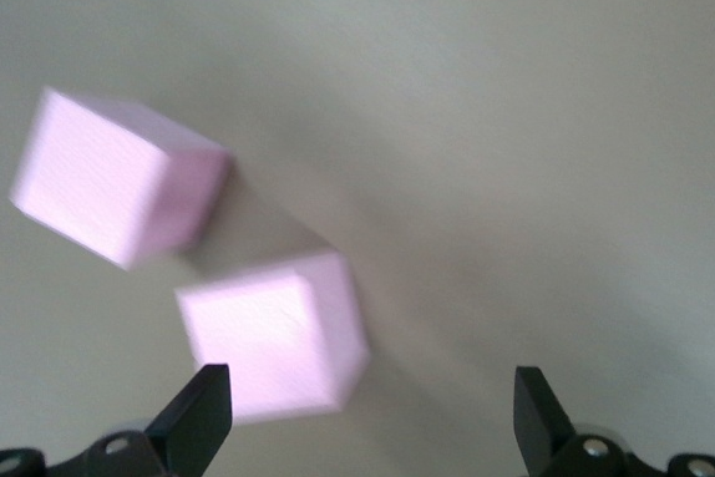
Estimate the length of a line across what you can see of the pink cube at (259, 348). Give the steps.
True size ≈ 8.4 cm
Edge pixels: (197, 364), (361, 323)
Size in the image = √((361 - 197)² + (364 - 323)²) = 169 px
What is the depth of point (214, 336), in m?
0.220
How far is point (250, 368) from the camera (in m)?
0.219
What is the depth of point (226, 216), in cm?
27.9
